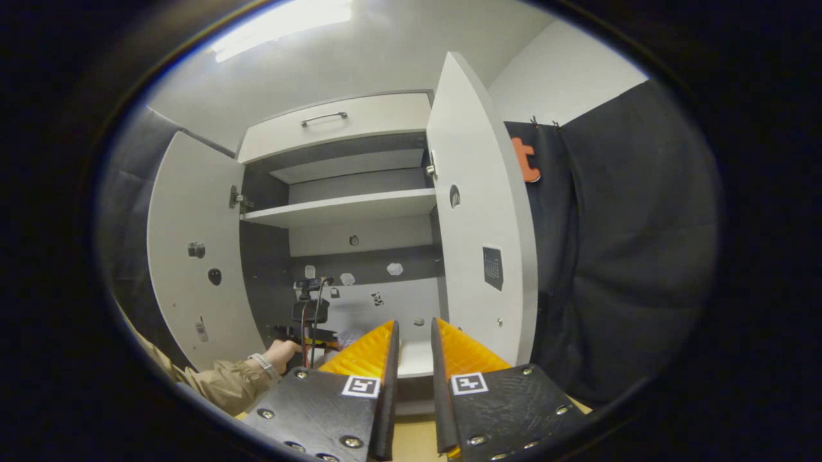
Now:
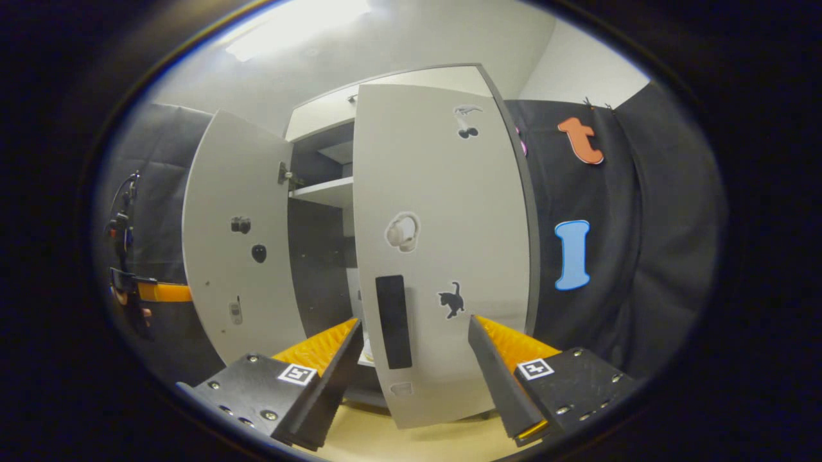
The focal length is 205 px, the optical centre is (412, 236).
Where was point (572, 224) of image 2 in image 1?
hidden
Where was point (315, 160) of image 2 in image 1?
[264, 181]
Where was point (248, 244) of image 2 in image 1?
[205, 268]
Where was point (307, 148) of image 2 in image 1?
[258, 170]
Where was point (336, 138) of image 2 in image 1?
[287, 161]
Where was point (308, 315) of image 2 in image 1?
[265, 331]
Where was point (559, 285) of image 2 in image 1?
hidden
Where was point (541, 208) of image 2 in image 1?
hidden
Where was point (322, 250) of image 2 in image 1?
[270, 270]
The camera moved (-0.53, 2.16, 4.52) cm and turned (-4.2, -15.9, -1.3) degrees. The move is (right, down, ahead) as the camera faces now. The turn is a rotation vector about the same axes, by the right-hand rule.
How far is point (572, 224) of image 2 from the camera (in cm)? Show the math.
Match in image 1: hidden, so can't triangulate
Estimated depth: about 63.1 cm
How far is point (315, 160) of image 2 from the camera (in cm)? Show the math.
Match in image 1: (264, 181)
Lens distortion: too large to triangulate
Estimated depth: about 53.0 cm
